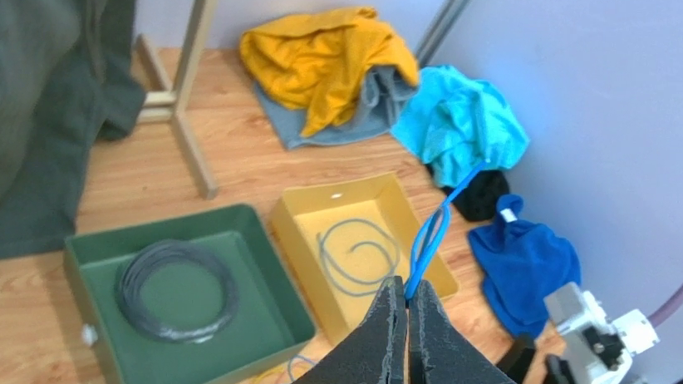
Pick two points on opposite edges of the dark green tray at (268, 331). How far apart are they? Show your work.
Physical size: about 20.5 cm
Edge pixels: (86, 322), (291, 283)
Size in pixels = sqrt((291 - 86)^2 + (322 - 283)^2) = 209 px
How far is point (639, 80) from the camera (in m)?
0.793
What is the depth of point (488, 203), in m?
0.906
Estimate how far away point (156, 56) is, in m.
0.734
